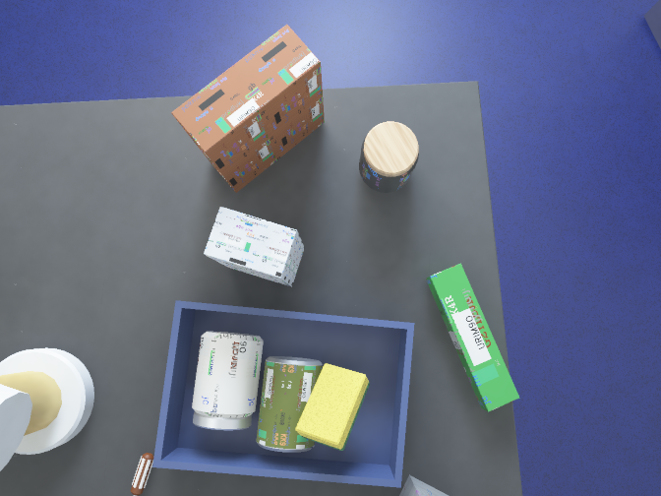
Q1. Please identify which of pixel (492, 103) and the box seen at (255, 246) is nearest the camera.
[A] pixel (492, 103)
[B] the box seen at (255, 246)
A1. [B]

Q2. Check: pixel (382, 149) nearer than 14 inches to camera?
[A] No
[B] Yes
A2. [A]

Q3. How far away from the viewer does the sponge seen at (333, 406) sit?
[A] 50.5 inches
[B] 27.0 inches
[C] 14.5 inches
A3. [B]

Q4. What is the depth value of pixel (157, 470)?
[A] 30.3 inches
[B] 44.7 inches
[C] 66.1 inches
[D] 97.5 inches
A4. [A]

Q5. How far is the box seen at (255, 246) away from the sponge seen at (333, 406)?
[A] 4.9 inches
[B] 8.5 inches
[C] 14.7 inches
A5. [B]

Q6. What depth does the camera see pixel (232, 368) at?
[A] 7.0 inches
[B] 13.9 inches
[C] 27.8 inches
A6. [C]

